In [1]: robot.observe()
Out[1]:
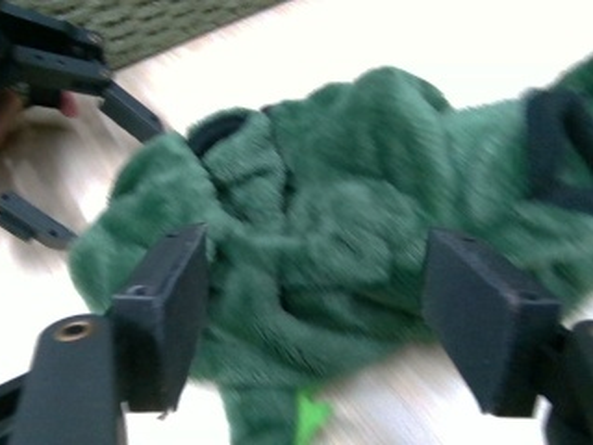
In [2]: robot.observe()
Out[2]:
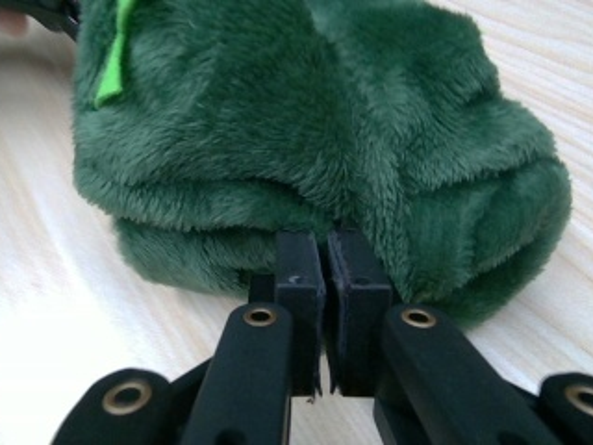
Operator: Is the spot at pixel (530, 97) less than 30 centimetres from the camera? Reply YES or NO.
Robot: YES
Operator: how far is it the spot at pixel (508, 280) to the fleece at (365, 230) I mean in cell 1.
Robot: roughly 8.1 centimetres
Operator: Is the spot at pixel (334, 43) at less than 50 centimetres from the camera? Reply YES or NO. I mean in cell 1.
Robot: YES
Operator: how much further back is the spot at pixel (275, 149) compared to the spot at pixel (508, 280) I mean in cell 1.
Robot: roughly 10.7 centimetres
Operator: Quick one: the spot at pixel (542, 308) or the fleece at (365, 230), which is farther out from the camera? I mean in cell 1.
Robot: the fleece at (365, 230)
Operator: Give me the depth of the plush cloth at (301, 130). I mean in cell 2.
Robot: roughly 10.9 centimetres
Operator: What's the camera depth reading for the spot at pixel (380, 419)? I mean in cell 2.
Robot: roughly 7.3 centimetres
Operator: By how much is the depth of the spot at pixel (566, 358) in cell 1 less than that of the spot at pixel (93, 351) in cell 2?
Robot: 6.6 centimetres
